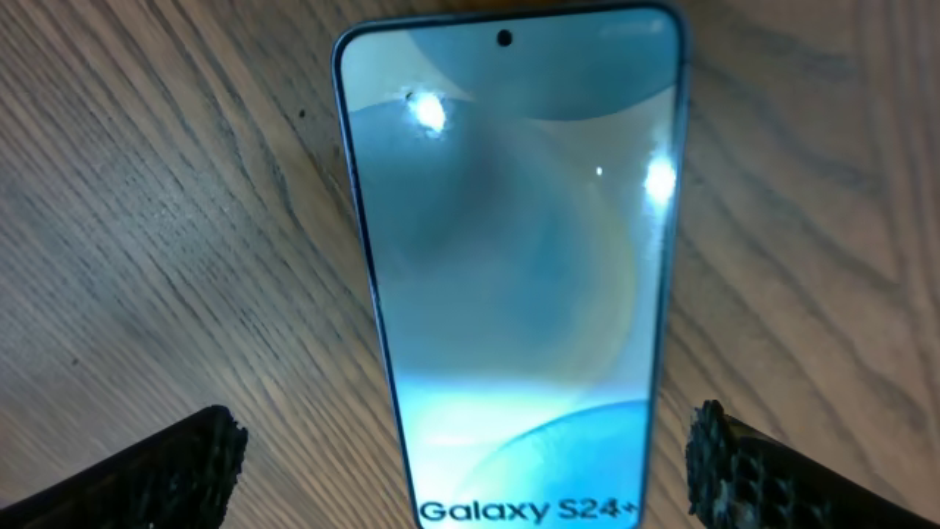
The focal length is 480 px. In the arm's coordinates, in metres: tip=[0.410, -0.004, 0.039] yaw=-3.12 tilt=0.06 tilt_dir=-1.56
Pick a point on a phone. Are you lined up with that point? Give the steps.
Phone: at (513, 265)
Where the gripper would land: (468, 341)
Gap right in the image ≈ 0.010 m
Gap up in the image ≈ 0.022 m
Image right, in the arm's axes = (cos(yaw), sin(yaw)) = (cos(-3.12), sin(-3.12)) = (-1.000, -0.022)
Image up, in the arm's axes = (-sin(yaw), cos(yaw)) = (0.022, -1.000)
Move = gap right * image right + gap up * image up = 0.010 * (-1.000, -0.022) + 0.022 * (0.022, -1.000) = (-0.010, -0.022) m
New position = tip + move = (0.410, -0.004) + (-0.010, -0.022) = (0.400, -0.026) m
Length of the move = sqrt((-0.010)^2 + (-0.022)^2) = 0.024 m
Lined up (within 0.02 m)? 0.024 >= 0.02, so no
